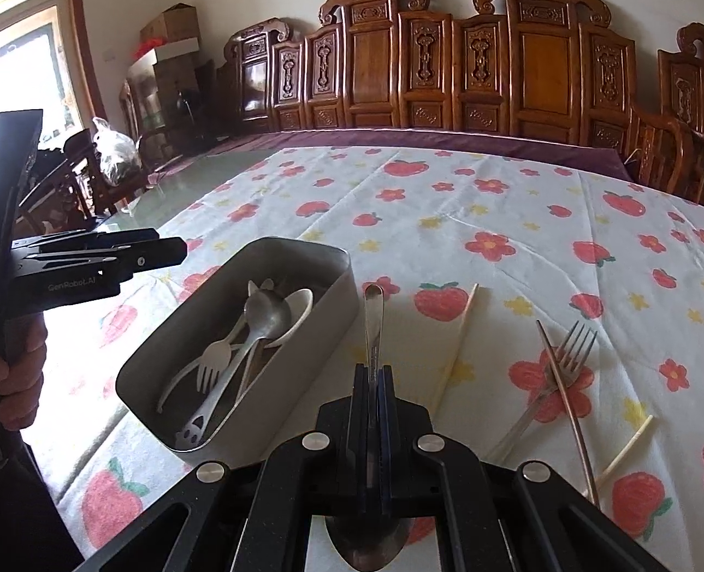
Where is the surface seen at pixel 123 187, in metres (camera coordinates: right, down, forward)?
(-1.251, -0.538, 1.470)

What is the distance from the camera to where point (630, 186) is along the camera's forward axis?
42.9 cm

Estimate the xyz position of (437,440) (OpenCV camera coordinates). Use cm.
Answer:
(2.1, 3.9, 7.7)

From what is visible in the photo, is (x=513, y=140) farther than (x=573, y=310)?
Yes

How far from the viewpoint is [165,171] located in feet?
4.563

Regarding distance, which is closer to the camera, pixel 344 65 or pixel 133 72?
pixel 344 65

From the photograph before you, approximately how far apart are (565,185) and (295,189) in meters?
0.457

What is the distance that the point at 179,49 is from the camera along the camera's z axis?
4.667 ft

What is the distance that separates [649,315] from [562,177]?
13.27 inches

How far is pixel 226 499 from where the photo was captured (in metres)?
0.062

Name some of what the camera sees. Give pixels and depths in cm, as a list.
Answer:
- fork (565, 361): 21.6 cm
- spoon (372, 307): 14.4 cm

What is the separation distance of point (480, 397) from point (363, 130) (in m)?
1.252

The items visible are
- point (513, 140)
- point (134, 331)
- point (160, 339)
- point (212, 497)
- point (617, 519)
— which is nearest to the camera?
point (212, 497)

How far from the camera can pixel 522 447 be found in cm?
17.8

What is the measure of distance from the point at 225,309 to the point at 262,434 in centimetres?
14.6

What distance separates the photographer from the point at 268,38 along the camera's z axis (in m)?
1.355

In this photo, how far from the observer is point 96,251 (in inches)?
5.70

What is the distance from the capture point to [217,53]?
5.145 feet
